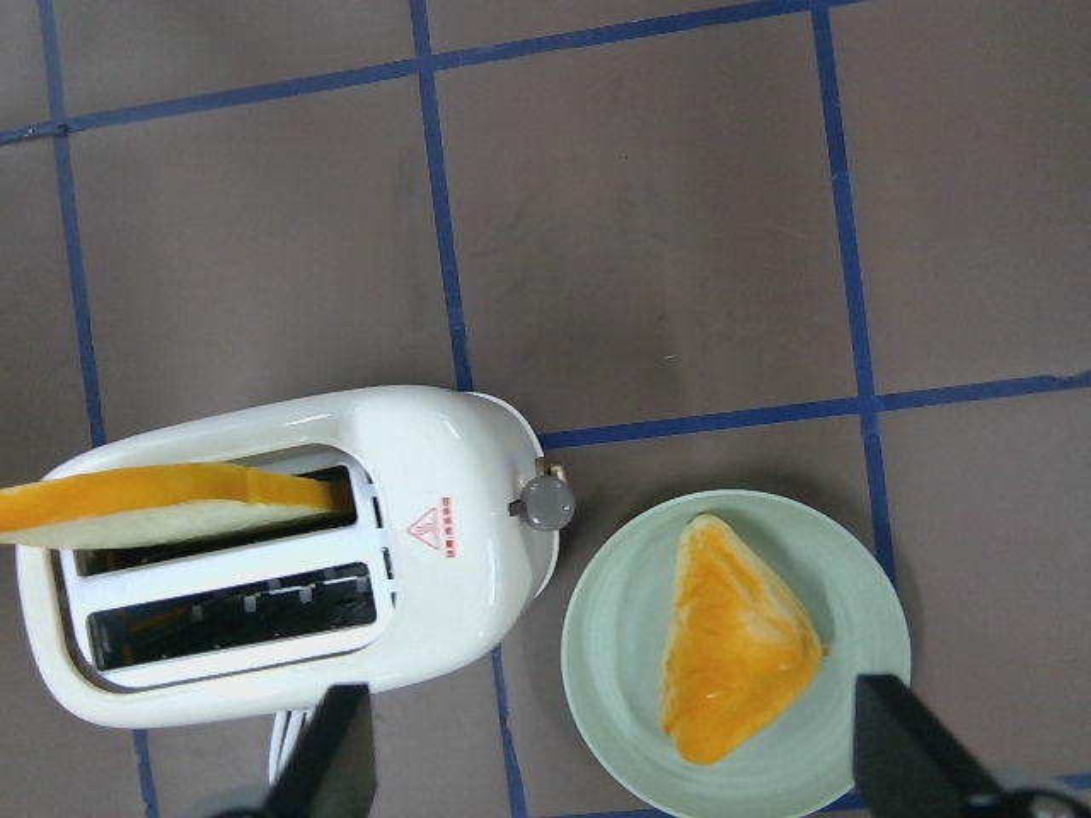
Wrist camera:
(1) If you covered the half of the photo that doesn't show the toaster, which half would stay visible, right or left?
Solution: left
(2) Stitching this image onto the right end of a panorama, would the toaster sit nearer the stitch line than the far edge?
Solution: yes
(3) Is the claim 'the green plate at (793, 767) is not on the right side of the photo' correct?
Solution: no
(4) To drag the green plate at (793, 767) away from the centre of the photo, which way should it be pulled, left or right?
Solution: right
